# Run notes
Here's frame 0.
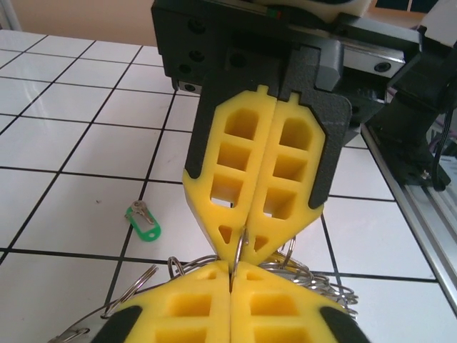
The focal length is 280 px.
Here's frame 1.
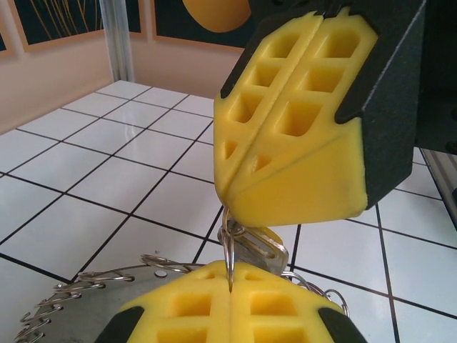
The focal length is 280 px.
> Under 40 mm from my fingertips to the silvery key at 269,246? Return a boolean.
True
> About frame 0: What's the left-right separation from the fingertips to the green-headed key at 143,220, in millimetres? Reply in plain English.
Around 86 mm left.
